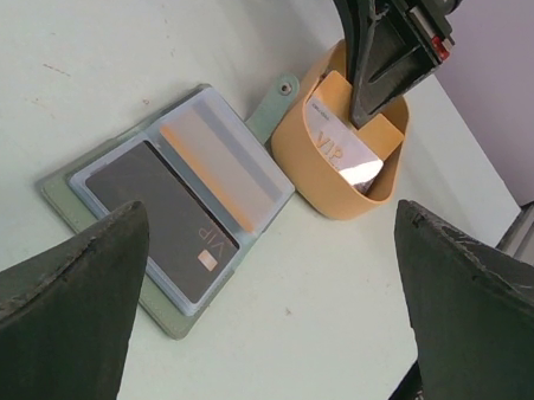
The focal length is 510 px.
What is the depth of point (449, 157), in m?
0.621
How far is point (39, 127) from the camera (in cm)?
26.7
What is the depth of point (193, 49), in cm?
38.8
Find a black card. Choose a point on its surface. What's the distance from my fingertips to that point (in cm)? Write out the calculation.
Where the fingertips would meet: pixel (270, 212), depth ≈ 14.9 cm
Black card: pixel (191, 247), depth ≈ 28.1 cm
Forward = object depth - fingertip depth = 28.1 - 14.9 = 13.2 cm
Right of the fingertips ≈ -4.5 cm
Down from the fingertips ≈ 3.5 cm
Total distance = √(forward² + right² + down²) = √(13.2² + (-4.5)² + 3.5²) = 14.4 cm
